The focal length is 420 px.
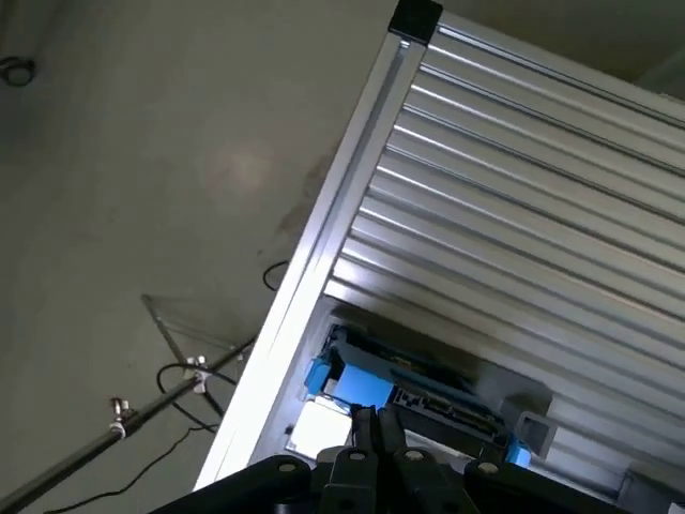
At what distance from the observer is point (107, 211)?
123.3 centimetres

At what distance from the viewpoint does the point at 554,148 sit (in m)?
0.370

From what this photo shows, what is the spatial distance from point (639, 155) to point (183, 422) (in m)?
1.242

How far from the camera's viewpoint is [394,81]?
0.377 m

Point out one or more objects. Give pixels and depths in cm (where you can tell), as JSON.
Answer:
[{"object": "blue-framed disk", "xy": [428, 398], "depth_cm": 21.7}, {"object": "black cord", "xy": [161, 373]}, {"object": "floor", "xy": [128, 161], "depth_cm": 123.8}]

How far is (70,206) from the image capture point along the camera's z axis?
4.066ft

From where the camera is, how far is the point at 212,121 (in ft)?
4.047

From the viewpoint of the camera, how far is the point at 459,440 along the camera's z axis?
0.693ft

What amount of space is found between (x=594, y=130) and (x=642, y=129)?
0.138 ft

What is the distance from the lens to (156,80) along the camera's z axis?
1248 mm

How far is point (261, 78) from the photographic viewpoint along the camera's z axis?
1.233m

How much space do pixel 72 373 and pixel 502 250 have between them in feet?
4.289

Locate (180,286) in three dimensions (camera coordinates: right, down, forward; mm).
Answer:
(-464, 70, 1208)

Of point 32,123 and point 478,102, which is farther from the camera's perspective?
point 32,123

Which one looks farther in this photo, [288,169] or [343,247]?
[288,169]

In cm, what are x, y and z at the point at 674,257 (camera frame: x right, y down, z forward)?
(29.2, -0.4, 36.5)

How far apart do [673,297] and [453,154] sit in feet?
0.751
